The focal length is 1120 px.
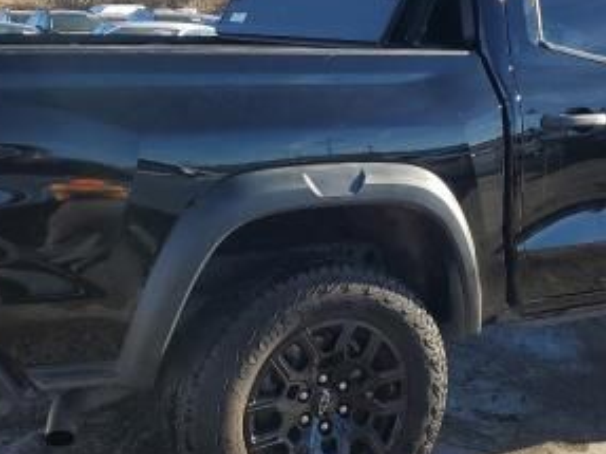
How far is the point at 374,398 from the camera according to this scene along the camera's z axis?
3574mm

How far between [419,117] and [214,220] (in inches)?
30.8

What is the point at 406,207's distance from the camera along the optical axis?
11.6ft

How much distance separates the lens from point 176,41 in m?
4.21

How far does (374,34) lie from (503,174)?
800 millimetres

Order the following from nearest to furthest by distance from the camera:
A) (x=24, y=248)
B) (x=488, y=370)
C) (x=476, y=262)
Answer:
(x=24, y=248), (x=476, y=262), (x=488, y=370)

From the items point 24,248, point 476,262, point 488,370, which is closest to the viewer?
point 24,248

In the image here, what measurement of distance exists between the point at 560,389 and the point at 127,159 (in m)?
2.58

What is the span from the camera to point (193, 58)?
323 centimetres

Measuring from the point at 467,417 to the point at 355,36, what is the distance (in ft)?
5.30

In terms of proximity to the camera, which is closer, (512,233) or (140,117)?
(140,117)

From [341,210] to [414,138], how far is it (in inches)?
12.8

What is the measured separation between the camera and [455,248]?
143 inches

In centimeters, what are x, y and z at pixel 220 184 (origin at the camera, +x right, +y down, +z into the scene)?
(-23, -12, 322)

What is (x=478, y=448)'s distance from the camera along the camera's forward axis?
426cm

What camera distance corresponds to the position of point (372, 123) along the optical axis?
3.45m

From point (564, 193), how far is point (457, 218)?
517mm

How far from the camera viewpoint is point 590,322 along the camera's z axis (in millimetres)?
5915

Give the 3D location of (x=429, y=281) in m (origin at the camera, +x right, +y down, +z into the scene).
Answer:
(0.44, 0.19, 3.86)

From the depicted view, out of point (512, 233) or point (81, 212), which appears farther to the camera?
point (512, 233)

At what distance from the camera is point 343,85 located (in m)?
3.43

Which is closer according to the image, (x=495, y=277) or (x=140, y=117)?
(x=140, y=117)

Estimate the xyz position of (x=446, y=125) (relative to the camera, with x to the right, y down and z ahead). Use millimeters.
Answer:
(461, -327, 3587)
